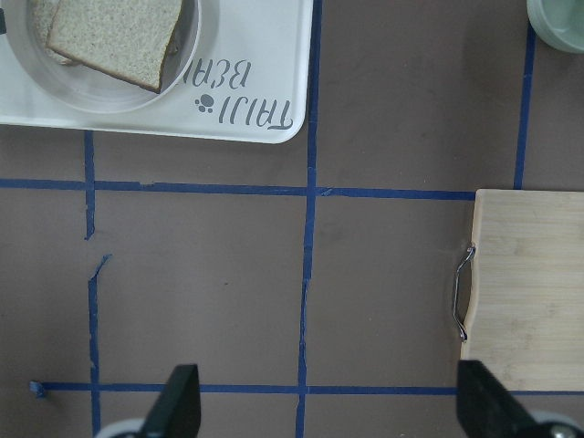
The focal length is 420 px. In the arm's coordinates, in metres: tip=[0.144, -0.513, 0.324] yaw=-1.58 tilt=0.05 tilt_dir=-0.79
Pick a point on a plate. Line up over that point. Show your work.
Plate: pixel (88, 90)
Going straight down, the gripper lands at: (294, 249)
Offset right in the image ~ -0.218 m
Offset up in the image ~ 0.178 m
Image right, in the arm's axes = (cos(yaw), sin(yaw)) = (cos(-1.58), sin(-1.58)) = (-0.009, -1.000)
Image up, in the arm's axes = (-sin(yaw), cos(yaw)) = (1.000, -0.009)
Move = offset right * image right + offset up * image up = -0.218 * (-0.009, -1.000) + 0.178 * (1.000, -0.009) = (0.180, 0.216) m
Goal = tip + move = (0.144, -0.513) + (0.180, 0.216) = (0.324, -0.297) m
Length of the move = sqrt(0.180**2 + 0.216**2) = 0.281 m
Already lined up (within 0.02 m)? 0.281 >= 0.02, so no
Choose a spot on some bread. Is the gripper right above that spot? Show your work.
Bread: pixel (116, 36)
Going straight down, the gripper lands at: (294, 249)
Offset right in the image ~ -0.168 m
Offset up in the image ~ 0.217 m
Image right, in the arm's axes = (cos(yaw), sin(yaw)) = (cos(-1.58), sin(-1.58)) = (-0.009, -1.000)
Image up, in the arm's axes = (-sin(yaw), cos(yaw)) = (1.000, -0.009)
Move = offset right * image right + offset up * image up = -0.168 * (-0.009, -1.000) + 0.217 * (1.000, -0.009) = (0.219, 0.166) m
Goal = tip + move = (0.144, -0.513) + (0.219, 0.166) = (0.363, -0.347) m
Length of the move = sqrt(0.219**2 + 0.166**2) = 0.275 m
Lined up (within 0.02 m)? 0.275 >= 0.02, so no
